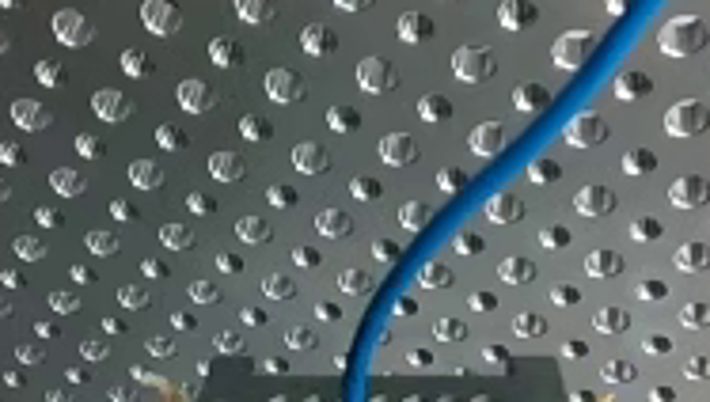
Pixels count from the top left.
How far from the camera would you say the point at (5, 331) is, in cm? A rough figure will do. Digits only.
32
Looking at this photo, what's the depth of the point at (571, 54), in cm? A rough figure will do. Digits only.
23
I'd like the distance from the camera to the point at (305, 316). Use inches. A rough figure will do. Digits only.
12
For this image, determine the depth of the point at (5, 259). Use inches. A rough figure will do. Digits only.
12
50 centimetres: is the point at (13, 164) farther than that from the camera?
no
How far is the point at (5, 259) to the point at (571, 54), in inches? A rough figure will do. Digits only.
6
